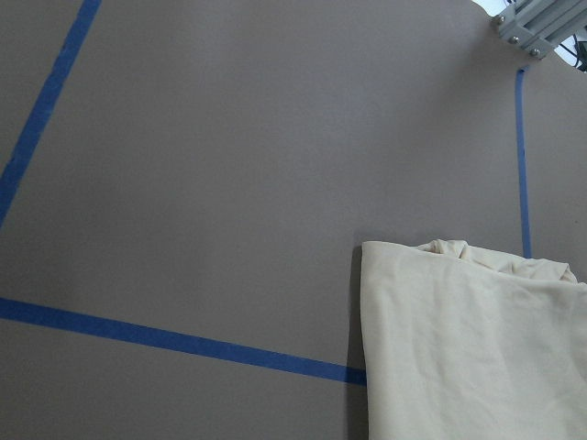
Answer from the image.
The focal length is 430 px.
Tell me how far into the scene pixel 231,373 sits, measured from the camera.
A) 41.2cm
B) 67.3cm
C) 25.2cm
C

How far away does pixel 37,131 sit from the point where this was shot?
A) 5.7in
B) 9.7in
B

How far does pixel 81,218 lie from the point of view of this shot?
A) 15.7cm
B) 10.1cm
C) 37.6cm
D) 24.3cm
D

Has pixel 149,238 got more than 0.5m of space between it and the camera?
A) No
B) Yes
A

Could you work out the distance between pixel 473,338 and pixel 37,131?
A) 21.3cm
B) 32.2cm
B

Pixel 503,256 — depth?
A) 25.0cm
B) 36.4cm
B

